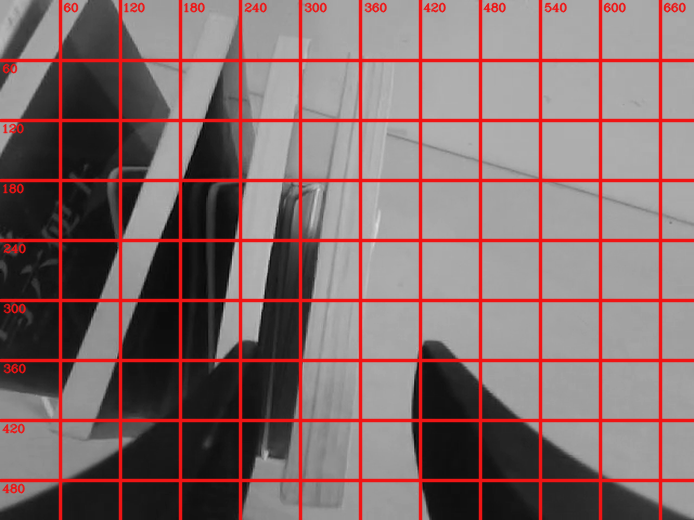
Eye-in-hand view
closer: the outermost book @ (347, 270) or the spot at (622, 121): the outermost book @ (347, 270)
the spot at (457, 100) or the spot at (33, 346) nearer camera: the spot at (33, 346)
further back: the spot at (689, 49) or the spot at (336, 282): the spot at (689, 49)
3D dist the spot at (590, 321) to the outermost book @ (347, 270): 28.5 centimeters
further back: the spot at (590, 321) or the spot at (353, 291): the spot at (590, 321)
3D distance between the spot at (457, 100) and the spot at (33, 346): 28.4 centimeters
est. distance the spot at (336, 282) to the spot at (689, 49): 23.8 centimeters
